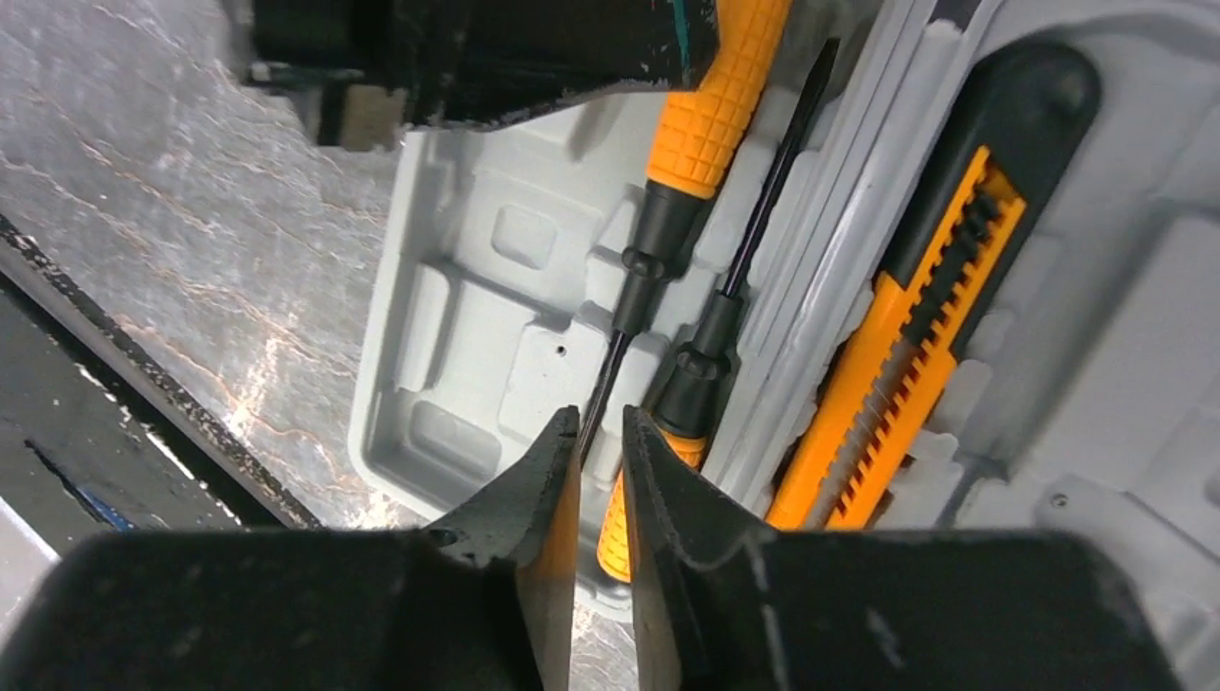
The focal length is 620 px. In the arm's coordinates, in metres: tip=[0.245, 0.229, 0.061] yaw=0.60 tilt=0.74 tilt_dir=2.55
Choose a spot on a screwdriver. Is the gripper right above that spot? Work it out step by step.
Screwdriver: at (684, 413)
Spot straight below the gripper: (640, 383)
Gap right in the image ≈ 0.014 m
Gap up in the image ≈ -0.007 m
Image right, in the arm's axes = (cos(yaw), sin(yaw)) = (cos(0.60), sin(0.60)) = (0.825, 0.565)
Image up, in the arm's axes = (-sin(yaw), cos(yaw)) = (-0.565, 0.825)
Move = gap right × image right + gap up × image up = 0.014 × (0.825, 0.565) + (-0.007) × (-0.565, 0.825) = (0.016, 0.002) m
Target = tip + move = (0.245, 0.229) + (0.016, 0.002) = (0.261, 0.231) m
Length of the move = √(0.016² + 0.002²) = 0.016 m
Lined up (within 0.02 m)? 0.016 < 0.02, so yes
